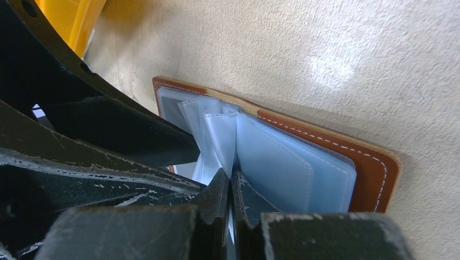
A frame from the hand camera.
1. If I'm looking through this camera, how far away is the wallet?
3.7in
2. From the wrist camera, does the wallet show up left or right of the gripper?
Right
